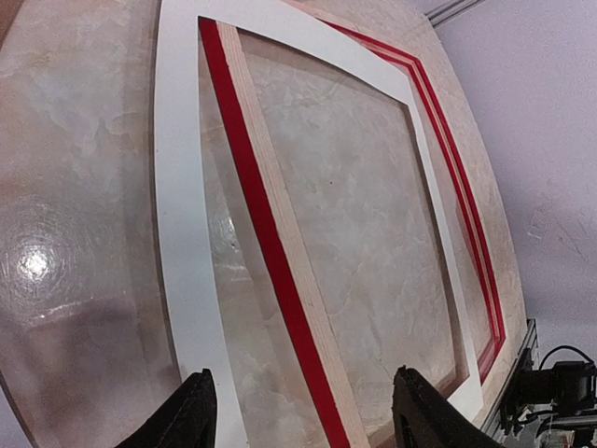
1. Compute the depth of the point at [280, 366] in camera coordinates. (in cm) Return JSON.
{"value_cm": 17.8}
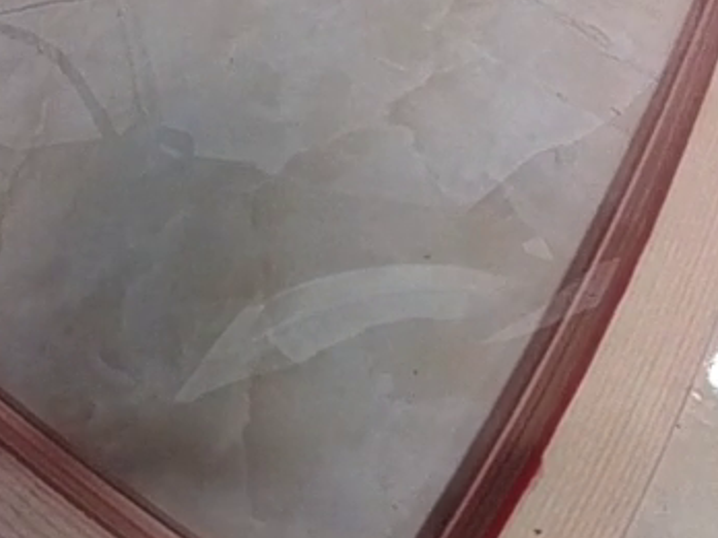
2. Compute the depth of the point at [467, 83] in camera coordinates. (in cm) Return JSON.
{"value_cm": 14.2}
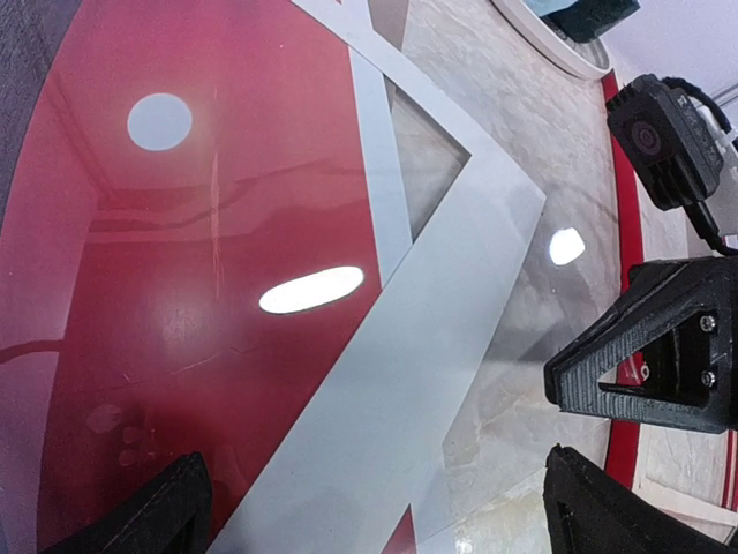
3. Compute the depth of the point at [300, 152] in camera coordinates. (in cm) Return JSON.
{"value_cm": 14.8}
